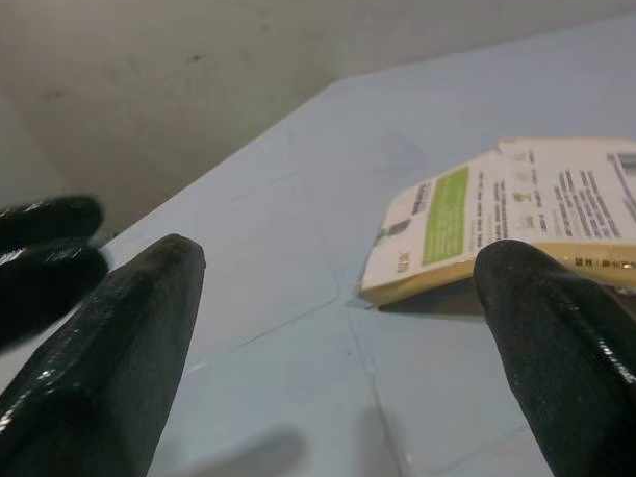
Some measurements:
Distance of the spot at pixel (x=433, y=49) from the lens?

Approx. 805 millimetres.

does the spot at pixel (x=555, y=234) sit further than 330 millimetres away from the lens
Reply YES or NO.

NO.

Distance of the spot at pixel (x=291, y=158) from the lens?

Approx. 497 millimetres.

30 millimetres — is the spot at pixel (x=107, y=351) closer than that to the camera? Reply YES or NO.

NO.

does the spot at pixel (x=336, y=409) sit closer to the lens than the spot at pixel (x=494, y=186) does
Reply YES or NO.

YES.

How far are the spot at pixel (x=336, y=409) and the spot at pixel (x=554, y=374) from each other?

Approx. 131 millimetres.

